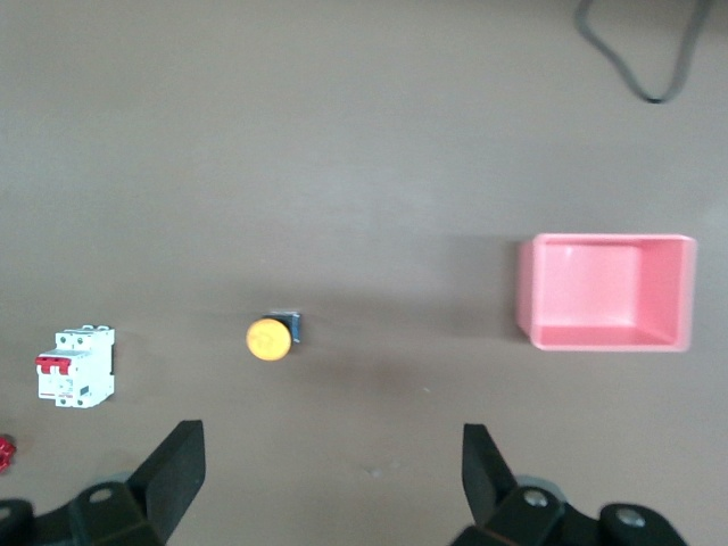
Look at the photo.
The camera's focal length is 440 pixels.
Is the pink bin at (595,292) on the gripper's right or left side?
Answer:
For the pink bin at (595,292), it's right.
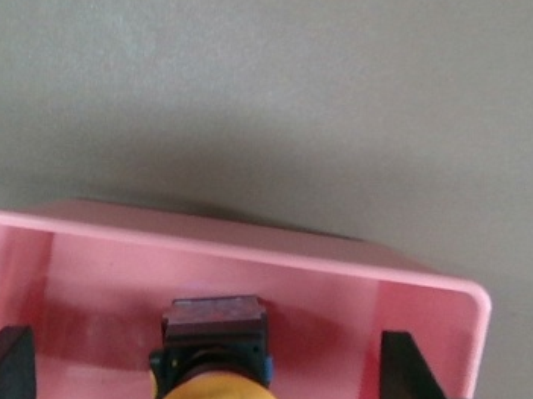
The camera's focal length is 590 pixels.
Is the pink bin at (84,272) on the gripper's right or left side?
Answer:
For the pink bin at (84,272), it's left.
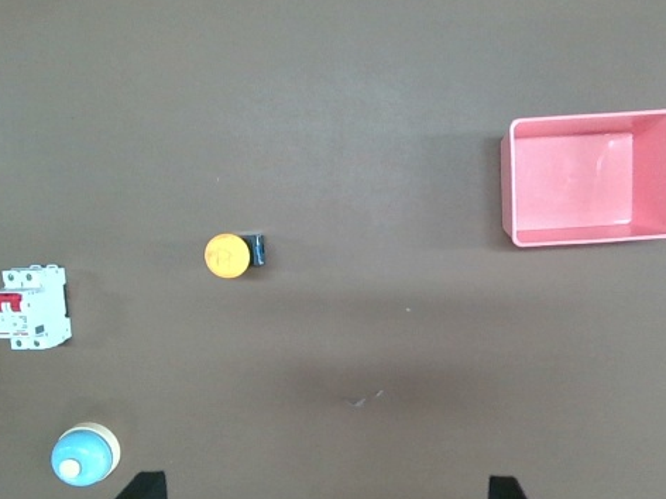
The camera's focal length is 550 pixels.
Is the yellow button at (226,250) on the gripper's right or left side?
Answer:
For the yellow button at (226,250), it's left.
